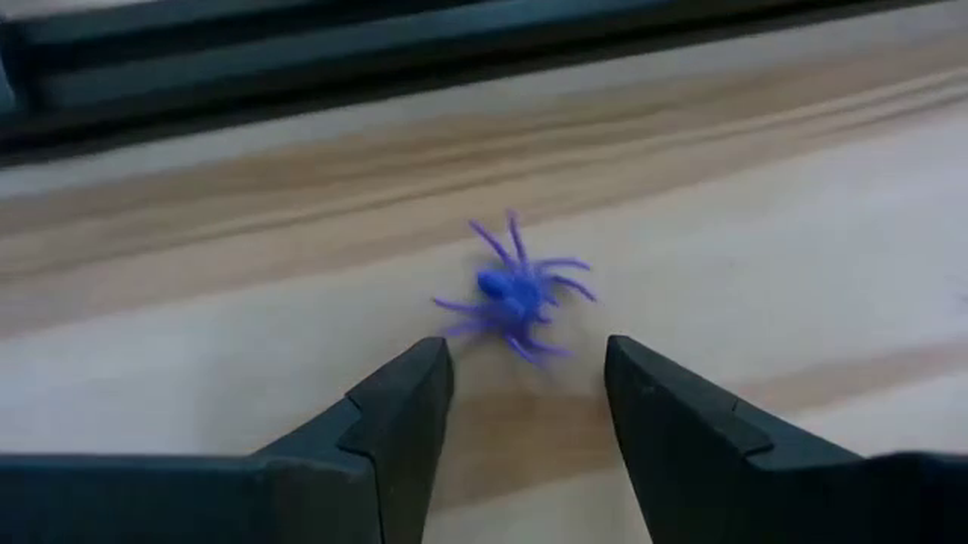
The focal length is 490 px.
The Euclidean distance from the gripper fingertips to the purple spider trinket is 17 millimetres.
